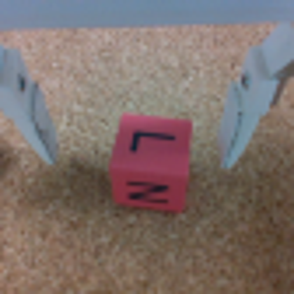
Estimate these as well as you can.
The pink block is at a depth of 0.161 metres.
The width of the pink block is 0.032 metres.
